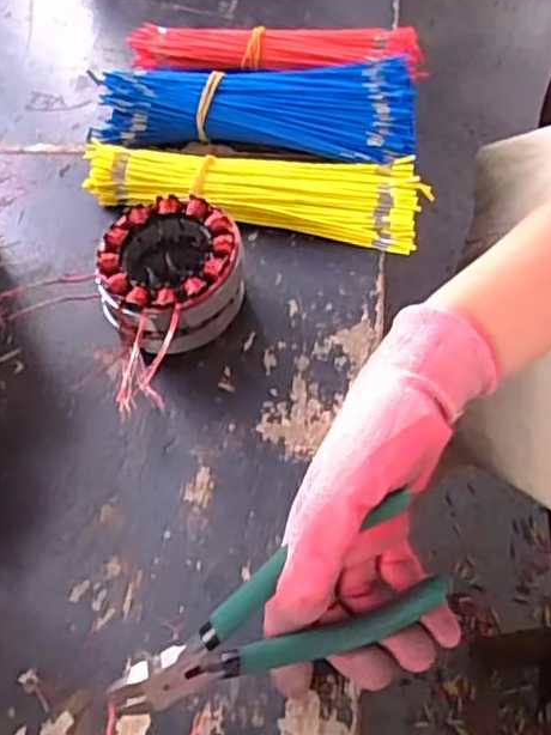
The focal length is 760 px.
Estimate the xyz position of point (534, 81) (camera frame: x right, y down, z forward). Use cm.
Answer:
(49.7, -54.7, 140.9)

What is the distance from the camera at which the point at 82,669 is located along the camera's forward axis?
1.270 feet

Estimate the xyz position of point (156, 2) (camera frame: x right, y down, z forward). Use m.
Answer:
(-0.114, -0.349, 0.699)

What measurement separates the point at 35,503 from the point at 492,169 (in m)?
0.462

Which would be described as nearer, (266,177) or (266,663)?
(266,663)

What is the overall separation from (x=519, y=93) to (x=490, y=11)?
0.258 meters

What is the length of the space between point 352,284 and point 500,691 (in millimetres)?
586

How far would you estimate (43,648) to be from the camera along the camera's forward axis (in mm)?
397

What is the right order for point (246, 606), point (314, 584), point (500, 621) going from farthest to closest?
point (500, 621), point (246, 606), point (314, 584)

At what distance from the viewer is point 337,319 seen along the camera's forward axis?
0.477 metres

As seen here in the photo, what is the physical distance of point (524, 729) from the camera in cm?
84.7

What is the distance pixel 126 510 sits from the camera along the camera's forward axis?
430mm

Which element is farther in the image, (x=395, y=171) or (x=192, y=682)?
(x=395, y=171)

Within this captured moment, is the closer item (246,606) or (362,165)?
(246,606)

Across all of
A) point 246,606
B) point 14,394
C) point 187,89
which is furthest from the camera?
point 187,89

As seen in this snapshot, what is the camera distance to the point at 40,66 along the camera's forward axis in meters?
0.661

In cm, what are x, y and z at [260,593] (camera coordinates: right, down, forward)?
(-0.6, 9.4, 32.6)

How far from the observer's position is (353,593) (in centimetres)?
36.8

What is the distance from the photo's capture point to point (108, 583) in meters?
0.409

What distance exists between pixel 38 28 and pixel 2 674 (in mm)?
569

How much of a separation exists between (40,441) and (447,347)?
0.852 ft

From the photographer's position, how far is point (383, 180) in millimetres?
515

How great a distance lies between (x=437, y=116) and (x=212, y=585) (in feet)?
3.855
